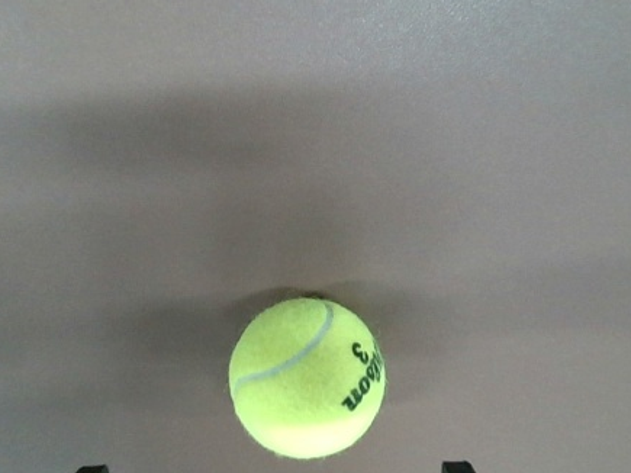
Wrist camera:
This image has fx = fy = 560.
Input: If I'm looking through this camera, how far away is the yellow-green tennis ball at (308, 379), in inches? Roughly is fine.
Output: The camera is 9in from the yellow-green tennis ball at (308, 379).
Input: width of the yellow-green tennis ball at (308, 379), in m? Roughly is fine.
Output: 0.07m wide.
